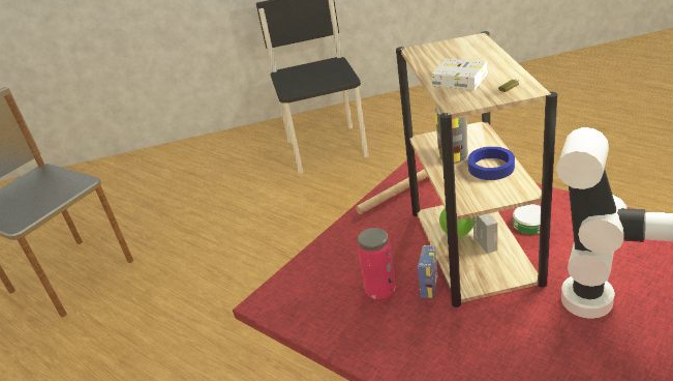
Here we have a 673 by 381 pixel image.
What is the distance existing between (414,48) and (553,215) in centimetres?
55.0

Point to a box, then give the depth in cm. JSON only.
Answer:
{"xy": [486, 232], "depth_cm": 135.9}

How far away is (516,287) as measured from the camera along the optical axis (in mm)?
1291

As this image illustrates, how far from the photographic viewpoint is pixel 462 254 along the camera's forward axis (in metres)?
1.404

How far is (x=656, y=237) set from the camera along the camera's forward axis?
1.053 meters

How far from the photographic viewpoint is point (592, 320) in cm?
119.3

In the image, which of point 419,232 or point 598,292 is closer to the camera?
point 598,292

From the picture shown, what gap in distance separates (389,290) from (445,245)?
0.661 feet

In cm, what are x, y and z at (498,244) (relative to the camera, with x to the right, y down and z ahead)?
(38.2, 12.8, 141.1)

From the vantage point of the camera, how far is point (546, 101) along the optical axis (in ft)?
3.462

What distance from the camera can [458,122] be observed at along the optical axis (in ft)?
4.155

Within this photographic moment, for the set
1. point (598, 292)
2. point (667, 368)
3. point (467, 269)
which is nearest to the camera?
point (667, 368)

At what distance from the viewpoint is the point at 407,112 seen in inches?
55.28

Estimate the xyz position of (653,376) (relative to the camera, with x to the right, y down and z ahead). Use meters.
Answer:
(0.572, 0.334, 1.066)

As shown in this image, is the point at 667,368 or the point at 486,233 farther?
the point at 486,233

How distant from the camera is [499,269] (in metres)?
1.341

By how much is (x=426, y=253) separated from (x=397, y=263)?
0.454ft

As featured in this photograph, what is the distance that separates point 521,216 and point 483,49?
1.399 feet
